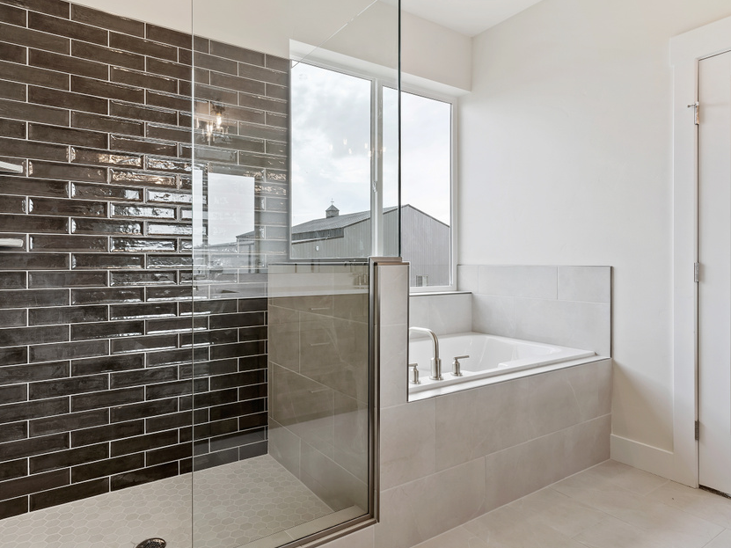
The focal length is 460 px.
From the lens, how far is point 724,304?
2306 mm

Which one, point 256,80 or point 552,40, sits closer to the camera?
point 256,80

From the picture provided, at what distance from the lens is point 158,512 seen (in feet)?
6.36

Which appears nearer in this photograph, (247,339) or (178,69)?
(247,339)

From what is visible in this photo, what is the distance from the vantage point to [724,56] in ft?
7.47

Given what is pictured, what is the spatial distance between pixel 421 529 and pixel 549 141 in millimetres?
2389

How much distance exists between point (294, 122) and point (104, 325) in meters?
1.37

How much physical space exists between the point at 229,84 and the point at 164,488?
6.16 feet

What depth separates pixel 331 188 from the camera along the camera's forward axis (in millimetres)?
1623

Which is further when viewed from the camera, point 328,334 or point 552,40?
point 552,40

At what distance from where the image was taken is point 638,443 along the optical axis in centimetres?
261

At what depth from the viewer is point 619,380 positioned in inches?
106

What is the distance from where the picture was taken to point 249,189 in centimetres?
142

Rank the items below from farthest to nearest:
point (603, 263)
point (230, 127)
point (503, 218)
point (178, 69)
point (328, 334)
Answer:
point (503, 218), point (603, 263), point (178, 69), point (328, 334), point (230, 127)

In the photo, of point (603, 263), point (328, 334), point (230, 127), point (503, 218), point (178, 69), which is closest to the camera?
point (230, 127)

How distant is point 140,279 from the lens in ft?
7.11

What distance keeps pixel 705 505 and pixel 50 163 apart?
3342mm

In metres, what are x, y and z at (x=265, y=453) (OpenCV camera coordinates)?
(-0.34, 0.60, 1.52)

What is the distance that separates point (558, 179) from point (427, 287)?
112 centimetres

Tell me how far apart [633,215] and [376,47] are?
5.82ft

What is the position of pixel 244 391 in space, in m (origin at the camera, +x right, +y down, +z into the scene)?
(-0.39, 0.38, 1.44)

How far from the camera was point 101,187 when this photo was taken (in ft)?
6.72

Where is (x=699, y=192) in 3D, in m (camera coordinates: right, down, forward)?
(1.64, -0.41, 2.37)
